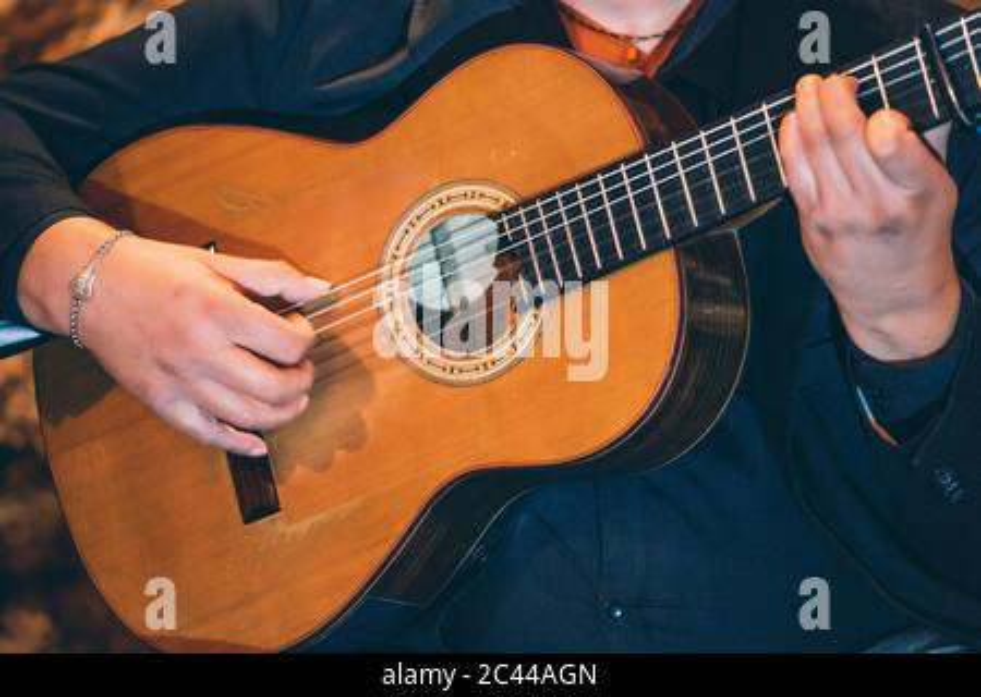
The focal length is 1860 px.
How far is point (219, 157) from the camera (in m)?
1.144
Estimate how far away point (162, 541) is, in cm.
112.5
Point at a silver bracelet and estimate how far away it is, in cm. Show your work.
Location: (88, 286)
Endpoints: (68, 336), (116, 231)
Size in the image = √((116 − 68)² + (336 − 231)²) = 115 px
Actual size ≈ 7.0 cm
Distance = focal length × actual size ÷ size in the image = 1860 × 7.0 ÷ 115 = 113.2 cm
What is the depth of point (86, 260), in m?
1.120
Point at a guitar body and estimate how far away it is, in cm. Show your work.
Location: (376, 412)
Endpoints: (81, 556), (676, 125)
Size in the image = √((676 − 81)² + (556 − 125)²) = 735 px
Actual size ≈ 42.9 cm
Distance = focal length × actual size ÷ size in the image = 1860 × 42.9 ÷ 735 = 108.6 cm
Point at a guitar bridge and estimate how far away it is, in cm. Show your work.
Location: (253, 486)
Endpoints: (245, 456), (264, 519)
Size in the image = √((264 − 245)² + (519 − 456)²) = 66 px
Actual size ≈ 3.9 cm
Distance = focal length × actual size ÷ size in the image = 1860 × 3.9 ÷ 66 = 109.9 cm
